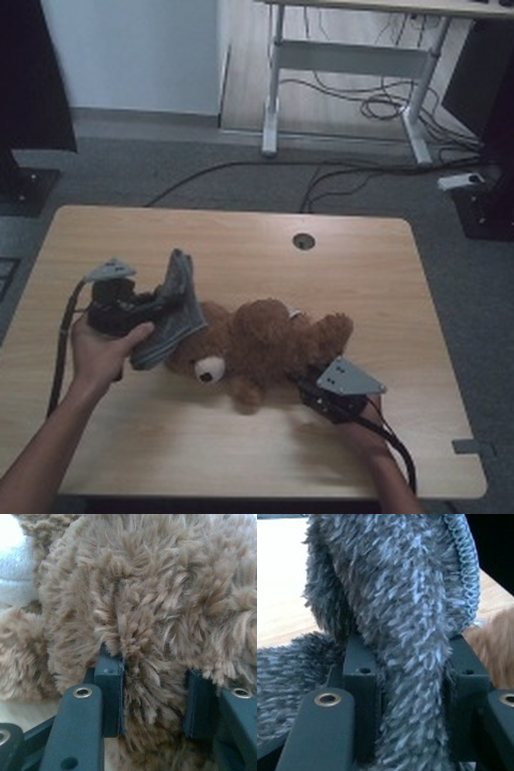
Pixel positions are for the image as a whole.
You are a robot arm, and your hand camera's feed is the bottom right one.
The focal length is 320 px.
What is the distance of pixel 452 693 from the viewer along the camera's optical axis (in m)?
0.083

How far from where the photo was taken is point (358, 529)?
0.316 ft

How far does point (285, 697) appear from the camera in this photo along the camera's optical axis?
11.9 cm

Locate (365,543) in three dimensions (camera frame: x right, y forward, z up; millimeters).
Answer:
(-6, 96, 29)

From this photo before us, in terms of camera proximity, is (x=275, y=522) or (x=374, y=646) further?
(x=275, y=522)

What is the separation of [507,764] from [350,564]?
6.9 centimetres

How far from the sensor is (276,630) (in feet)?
1.051

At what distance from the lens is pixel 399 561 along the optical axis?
94 millimetres

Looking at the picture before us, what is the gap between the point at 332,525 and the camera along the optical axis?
0.324 ft

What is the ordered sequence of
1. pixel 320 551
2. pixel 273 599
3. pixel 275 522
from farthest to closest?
pixel 275 522
pixel 273 599
pixel 320 551

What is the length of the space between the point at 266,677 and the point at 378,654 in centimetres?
5.5

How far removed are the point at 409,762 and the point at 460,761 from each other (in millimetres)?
16

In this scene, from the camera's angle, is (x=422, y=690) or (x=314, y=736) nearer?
(x=314, y=736)

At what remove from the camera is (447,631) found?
0.320ft

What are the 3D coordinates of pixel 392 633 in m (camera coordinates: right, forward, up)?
(0.002, 0.090, 0.003)

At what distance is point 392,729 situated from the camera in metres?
0.083

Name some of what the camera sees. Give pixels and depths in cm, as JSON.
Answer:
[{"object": "cloth", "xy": [394, 619], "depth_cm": 9.0}]

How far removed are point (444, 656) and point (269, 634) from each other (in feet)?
0.851
